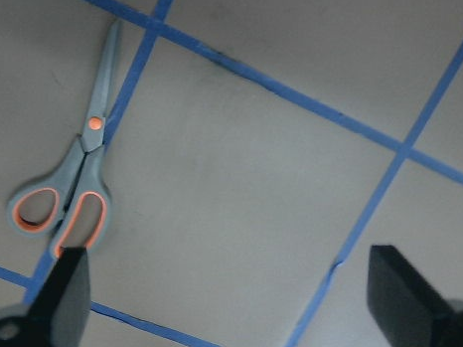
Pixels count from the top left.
Prompt: How big is the sideways gap from the hand to the scissors, and which way? [centimetres] Reply in plain English.
Response: Looks like 10.4 cm left.

Prompt: What advance is still needed to bring the fingertips level with the scissors? [centimetres] Reply in plain English.
Response: Around 20.8 cm forward.

